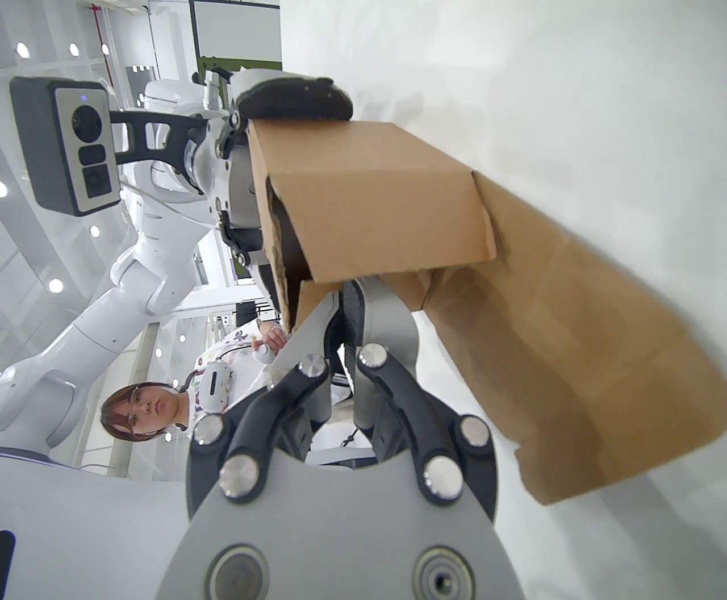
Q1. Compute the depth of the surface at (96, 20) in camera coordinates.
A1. Estimated at 156.2 inches.

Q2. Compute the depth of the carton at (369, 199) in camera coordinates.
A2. Estimated at 3.6 inches.

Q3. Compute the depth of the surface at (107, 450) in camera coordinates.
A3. Estimated at 135.4 inches.

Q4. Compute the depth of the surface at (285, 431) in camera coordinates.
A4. Estimated at 2.8 inches.

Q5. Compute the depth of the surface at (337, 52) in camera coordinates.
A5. Estimated at 8.5 inches.

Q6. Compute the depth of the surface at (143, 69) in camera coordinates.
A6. Estimated at 179.3 inches.

